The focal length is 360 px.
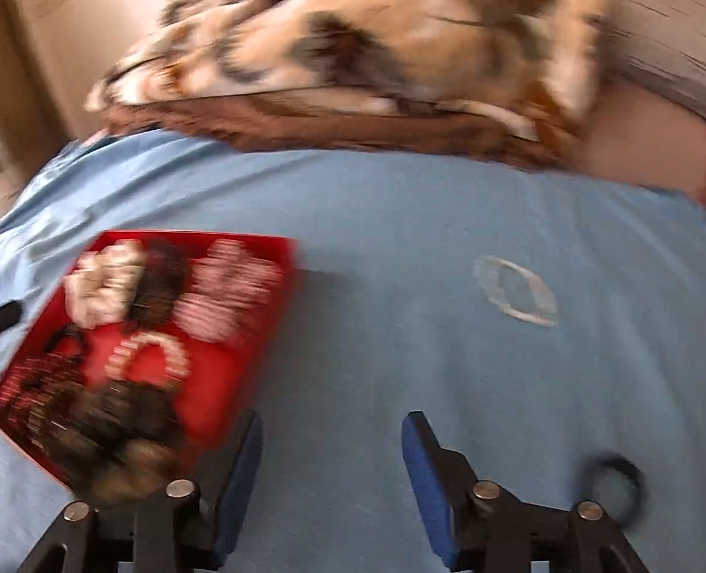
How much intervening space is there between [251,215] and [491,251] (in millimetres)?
238

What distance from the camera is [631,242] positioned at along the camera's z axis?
0.303 m

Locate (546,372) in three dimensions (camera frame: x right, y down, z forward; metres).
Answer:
(0.137, 0.057, 0.224)

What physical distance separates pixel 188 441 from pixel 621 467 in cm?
28.2

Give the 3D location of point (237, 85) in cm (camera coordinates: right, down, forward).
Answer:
(-14.5, -27.0, 40.9)

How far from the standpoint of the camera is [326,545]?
161 millimetres

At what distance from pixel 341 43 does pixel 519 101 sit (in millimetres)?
225

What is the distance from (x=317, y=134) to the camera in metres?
0.449

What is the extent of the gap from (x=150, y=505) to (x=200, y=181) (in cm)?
44.6

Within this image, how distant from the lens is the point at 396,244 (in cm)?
31.6

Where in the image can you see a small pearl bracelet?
(514, 292)

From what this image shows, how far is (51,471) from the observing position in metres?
0.153

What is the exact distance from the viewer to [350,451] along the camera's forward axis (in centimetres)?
20.0

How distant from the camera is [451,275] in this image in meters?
0.288

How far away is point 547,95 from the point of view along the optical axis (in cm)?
34.9

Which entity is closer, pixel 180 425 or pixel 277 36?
pixel 180 425

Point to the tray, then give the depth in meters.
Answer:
(272, 318), 0.257 meters

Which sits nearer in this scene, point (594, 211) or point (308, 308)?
point (308, 308)

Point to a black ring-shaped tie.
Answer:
(618, 478)

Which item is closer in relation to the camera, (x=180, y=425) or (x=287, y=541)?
(x=287, y=541)
